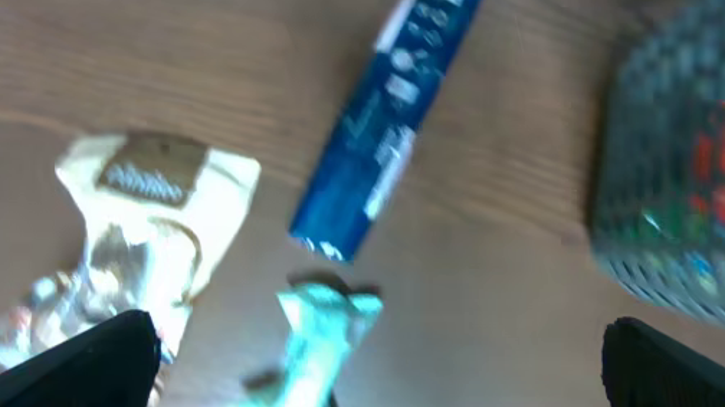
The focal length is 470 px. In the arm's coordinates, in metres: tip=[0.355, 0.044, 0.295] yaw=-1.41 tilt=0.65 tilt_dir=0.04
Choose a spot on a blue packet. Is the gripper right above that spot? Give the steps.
Blue packet: at (368, 150)
Where the gripper would land: (346, 283)
Error right in the picture ~ 0.013 m
Error up in the picture ~ 0.099 m
Picture right, in the arm's axes = (cos(yaw), sin(yaw)) = (cos(-1.41), sin(-1.41)) = (0.160, -0.987)
Picture up, in the arm's axes = (-sin(yaw), cos(yaw)) = (0.987, 0.160)
Move = error right * picture right + error up * picture up = 0.013 * (0.160, -0.987) + 0.099 * (0.987, 0.160) = (0.100, 0.003) m
Target = tip + move = (0.355, 0.044) + (0.100, 0.003) = (0.455, 0.047) m
Length of the move = sqrt(0.100**2 + 0.003**2) = 0.100 m
Lined up (within 0.02 m)? 0.100 >= 0.02, so no
